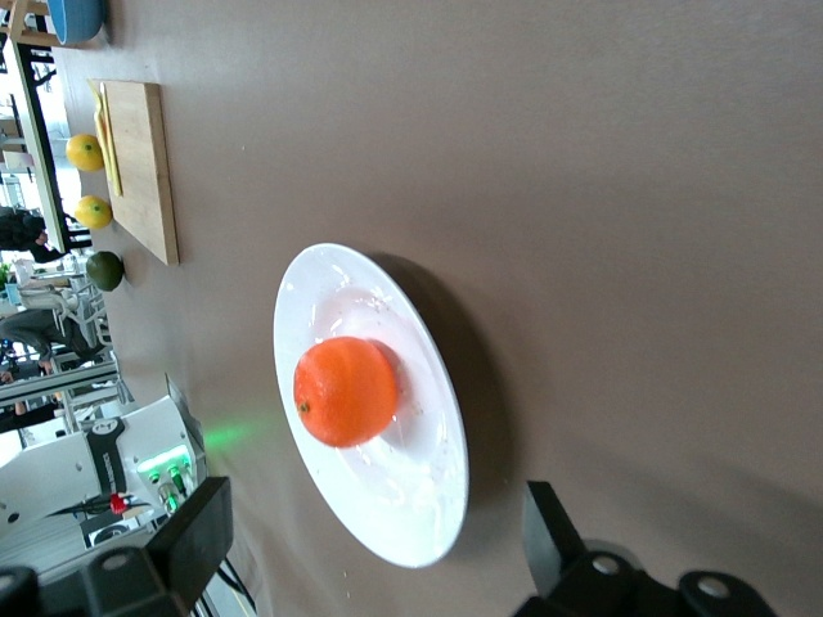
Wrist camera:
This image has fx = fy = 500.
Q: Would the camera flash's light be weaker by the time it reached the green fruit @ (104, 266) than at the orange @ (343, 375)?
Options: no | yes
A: yes
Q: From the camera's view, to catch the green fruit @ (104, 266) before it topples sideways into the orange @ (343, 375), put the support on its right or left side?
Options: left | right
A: right
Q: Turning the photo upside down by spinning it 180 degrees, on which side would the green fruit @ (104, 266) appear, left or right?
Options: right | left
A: right
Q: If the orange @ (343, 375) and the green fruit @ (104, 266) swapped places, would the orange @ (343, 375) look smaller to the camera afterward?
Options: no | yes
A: yes
